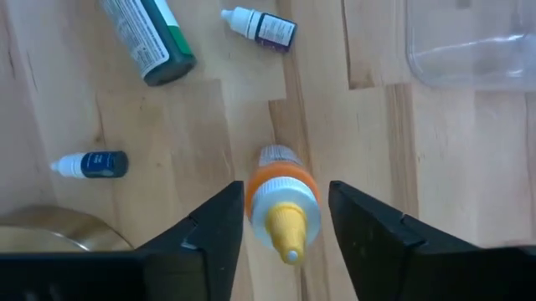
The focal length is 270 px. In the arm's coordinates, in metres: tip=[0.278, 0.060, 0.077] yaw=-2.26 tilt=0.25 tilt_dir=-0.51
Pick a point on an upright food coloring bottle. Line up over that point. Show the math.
Upright food coloring bottle: pixel (280, 196)
Where the gripper would land: (293, 196)
Error right in the picture ≈ -0.005 m
Error up in the picture ≈ 0.004 m
Picture right, in the arm's axes = (cos(yaw), sin(yaw)) = (cos(-2.26), sin(-2.26)) = (-0.636, -0.772)
Picture up, in the arm's axes = (-sin(yaw), cos(yaw)) = (0.772, -0.636)
Move = error right × picture right + error up × picture up = -0.005 × (-0.636, -0.772) + 0.004 × (0.772, -0.636) = (0.006, 0.001) m
New position = tip + move = (0.278, 0.060) + (0.006, 0.001) = (0.284, 0.061) m
Distance to move = √(0.006² + 0.001²) = 0.006 m
Lined up before moving (within 0.02 m)? 0.006 < 0.02, so yes
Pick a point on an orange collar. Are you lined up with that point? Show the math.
Orange collar: pixel (255, 188)
Where the gripper would land: (293, 196)
Error right in the picture ≈ -0.015 m
Error up in the picture ≈ 0.004 m
Picture right, in the arm's axes = (cos(yaw), sin(yaw)) = (cos(-2.26), sin(-2.26)) = (-0.636, -0.772)
Picture up, in the arm's axes = (-sin(yaw), cos(yaw)) = (0.772, -0.636)
Move = error right × picture right + error up × picture up = -0.015 × (-0.636, -0.772) + 0.004 × (0.772, -0.636) = (0.013, 0.009) m
New position = tip + move = (0.278, 0.060) + (0.013, 0.009) = (0.291, 0.069) m
Distance to move = √(0.013² + 0.009²) = 0.016 m
Lined up (within 0.02 m)? 0.016 < 0.02, so yes
